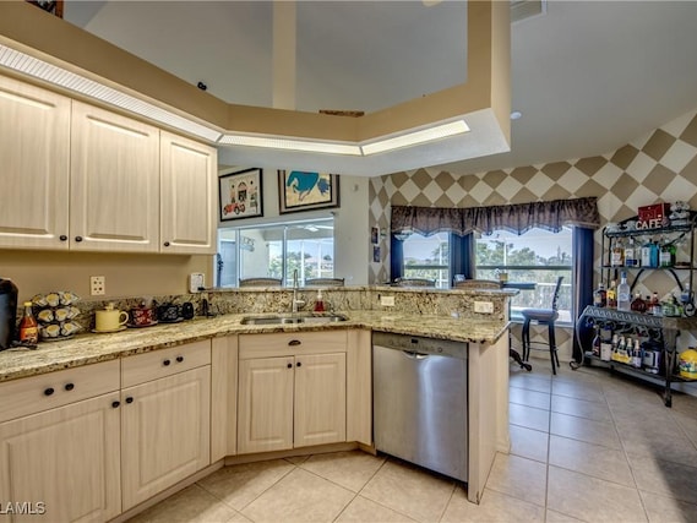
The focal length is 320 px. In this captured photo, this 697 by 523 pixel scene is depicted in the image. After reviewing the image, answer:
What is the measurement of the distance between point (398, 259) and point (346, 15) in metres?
3.11

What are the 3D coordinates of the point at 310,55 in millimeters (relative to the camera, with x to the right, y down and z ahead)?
(-337, -1842, 2889)

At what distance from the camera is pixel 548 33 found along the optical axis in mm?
2197

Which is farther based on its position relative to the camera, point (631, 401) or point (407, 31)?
point (631, 401)

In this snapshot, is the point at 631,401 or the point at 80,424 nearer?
the point at 80,424

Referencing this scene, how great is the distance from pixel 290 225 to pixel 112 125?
347 centimetres

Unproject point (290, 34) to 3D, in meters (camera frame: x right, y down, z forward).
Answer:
(-0.42, -1.67, 2.38)

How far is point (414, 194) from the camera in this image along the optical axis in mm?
4814

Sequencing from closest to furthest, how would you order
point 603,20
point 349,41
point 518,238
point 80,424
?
point 80,424
point 603,20
point 349,41
point 518,238

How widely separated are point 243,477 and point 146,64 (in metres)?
2.33

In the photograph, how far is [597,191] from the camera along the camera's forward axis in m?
4.10

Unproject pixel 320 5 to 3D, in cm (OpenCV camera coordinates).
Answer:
(-20, -181, 228)

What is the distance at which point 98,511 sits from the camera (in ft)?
4.72

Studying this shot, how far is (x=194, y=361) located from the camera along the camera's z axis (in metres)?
1.79

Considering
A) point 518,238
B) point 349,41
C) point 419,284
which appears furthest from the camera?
point 518,238

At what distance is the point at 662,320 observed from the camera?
296 cm

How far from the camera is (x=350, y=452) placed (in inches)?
85.5

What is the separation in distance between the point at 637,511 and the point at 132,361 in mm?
2631

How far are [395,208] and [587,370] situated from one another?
10.4 ft

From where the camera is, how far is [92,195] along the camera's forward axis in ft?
5.60

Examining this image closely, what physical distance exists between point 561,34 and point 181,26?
9.91ft

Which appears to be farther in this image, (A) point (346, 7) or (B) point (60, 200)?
(A) point (346, 7)

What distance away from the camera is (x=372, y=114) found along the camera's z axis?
2.01 metres
